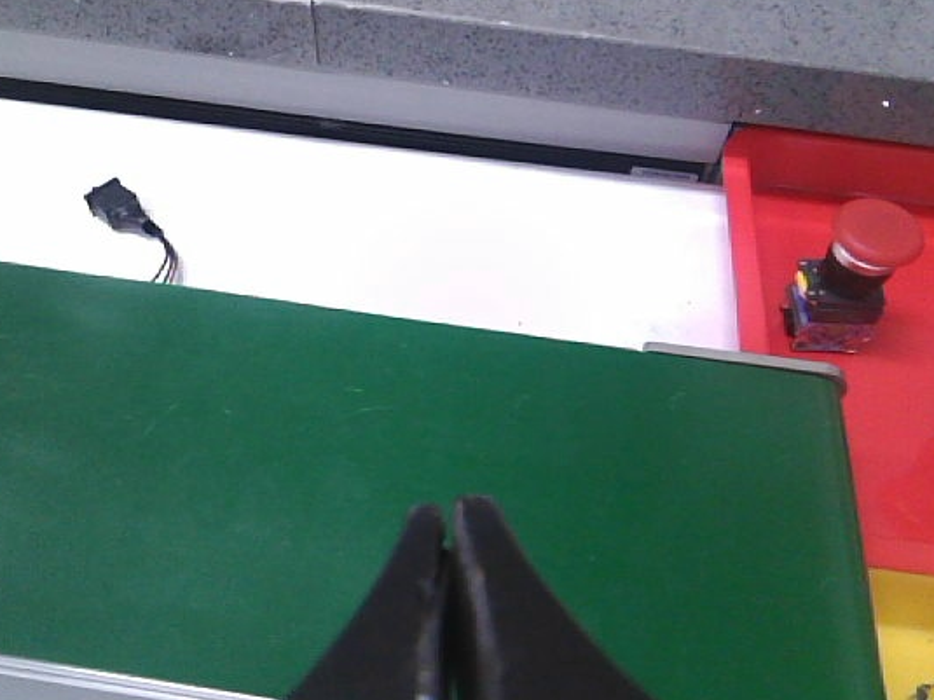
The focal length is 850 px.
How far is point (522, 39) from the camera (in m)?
0.420
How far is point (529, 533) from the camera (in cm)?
28.7
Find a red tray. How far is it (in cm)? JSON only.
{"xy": [931, 510], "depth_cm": 36.5}
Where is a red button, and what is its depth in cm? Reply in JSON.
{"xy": [877, 233], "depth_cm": 36.1}
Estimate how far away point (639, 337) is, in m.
0.423
